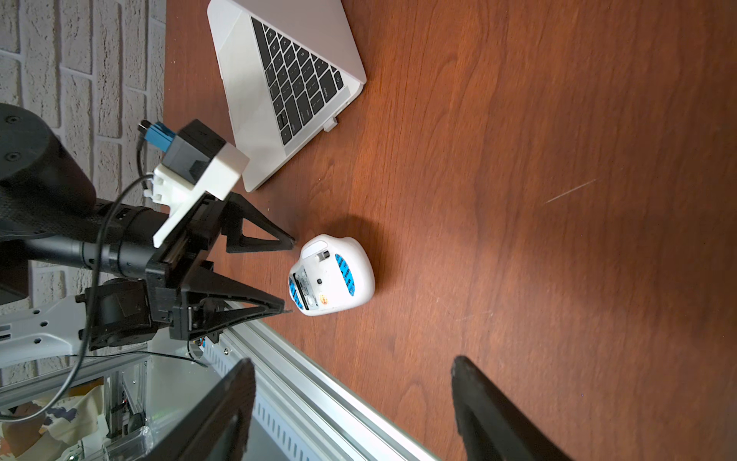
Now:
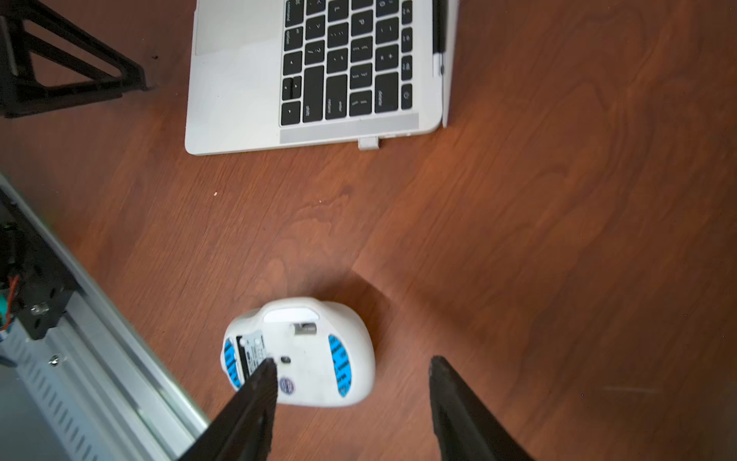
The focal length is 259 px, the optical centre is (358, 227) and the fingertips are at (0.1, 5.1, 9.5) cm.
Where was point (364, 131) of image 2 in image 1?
[324, 118]
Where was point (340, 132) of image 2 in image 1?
[313, 128]
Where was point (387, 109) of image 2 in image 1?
[331, 95]
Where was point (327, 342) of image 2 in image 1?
[335, 260]
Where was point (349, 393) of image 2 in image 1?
[356, 292]
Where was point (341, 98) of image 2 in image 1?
[307, 107]
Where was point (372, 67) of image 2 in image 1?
[316, 76]
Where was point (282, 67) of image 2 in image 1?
[274, 111]
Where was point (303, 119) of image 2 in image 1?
[293, 133]
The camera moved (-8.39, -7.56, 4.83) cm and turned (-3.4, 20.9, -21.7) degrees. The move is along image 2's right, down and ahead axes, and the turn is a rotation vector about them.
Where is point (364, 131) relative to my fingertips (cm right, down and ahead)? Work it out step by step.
Match in image 1: (324, 118)
Lens distortion: small
Corrected for the turn = (324, 118) rotated by (3.4, -20.9, 21.7) degrees = (272, 64)
Disparity in x = 272 − 364 = -92 px
Pixels from centre = 272 − 358 = -86 px
Depth = (focal length × move right − pixels from centre × move ahead) / disparity = (259 × (-8.39) − (-86) × 4.83) / (-92) = (-2173.01 − (-415.38)) / (-92) = -1757.63 / (-92) = 19.1 cm
Right of the camera ≈ 0.5 cm
Down from the camera ≈ -6.6 cm
Offset = (right, down, depth) − fingertips = (0.5, -6.6, 19.1) − (0.1, 5.1, 9.5) = (0.4, -11.7, 9.6) cm
Between the fingers? no
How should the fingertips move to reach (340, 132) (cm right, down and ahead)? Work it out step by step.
Match in image 1: (313, 128)
Lens distortion: small
Corrected for the turn = (313, 128) rotated by (3.4, -20.9, 21.7) degrees = (256, 67)
Disparity in x = 256 − 340 = -84 px
Pixels from centre = 256 − 358 = -102 px
Depth = (focal length × move right − pixels from centre × move ahead) / disparity = (259 × (-8.39) − (-102) × 4.83) / (-84) = (-2173.01 − (-492.66)) / (-84) = -1680.35 / (-84) = 20.0 cm
Right of the camera ≈ -1.4 cm
Down from the camera ≈ -6.8 cm
Offset = (right, down, depth) − fingertips = (-1.4, -6.8, 20.0) − (0.1, 5.1, 9.5) = (-1.5, -11.9, 10.5) cm
Between the fingers? no
